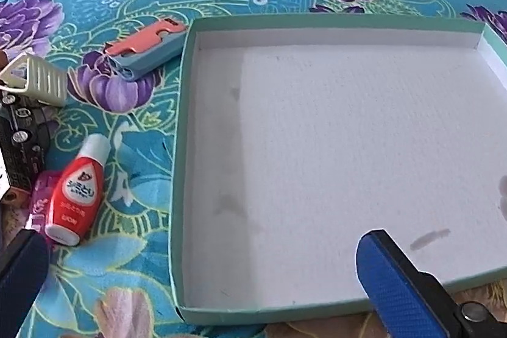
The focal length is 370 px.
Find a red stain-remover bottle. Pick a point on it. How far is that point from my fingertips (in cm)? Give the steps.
Where the fingertips would meet: pixel (203, 229), depth ≈ 12.9 cm
Red stain-remover bottle: pixel (74, 201), depth ≈ 20.0 cm
Forward = object depth − fingertip depth = 20.0 − 12.9 = 7.1 cm
Right of the fingertips ≈ -7.2 cm
Down from the fingertips ≈ 0.6 cm
Distance = √(forward² + right² + down²) = √(7.1² + (-7.2)² + 0.6²) = 10.1 cm
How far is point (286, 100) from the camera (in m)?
0.27
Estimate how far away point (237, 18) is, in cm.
29.9
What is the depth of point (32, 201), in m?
0.21
